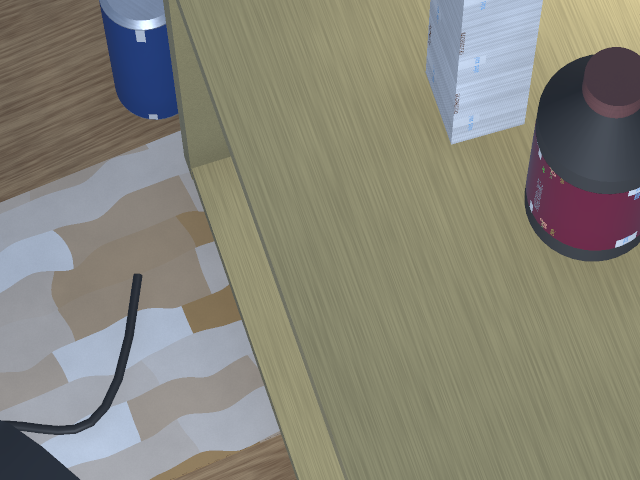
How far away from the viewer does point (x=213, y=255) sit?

1.65 m

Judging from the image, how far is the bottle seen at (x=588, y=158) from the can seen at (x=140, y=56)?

0.44 m

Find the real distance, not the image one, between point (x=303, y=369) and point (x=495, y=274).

0.30 m

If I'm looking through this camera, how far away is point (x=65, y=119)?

1.69 m

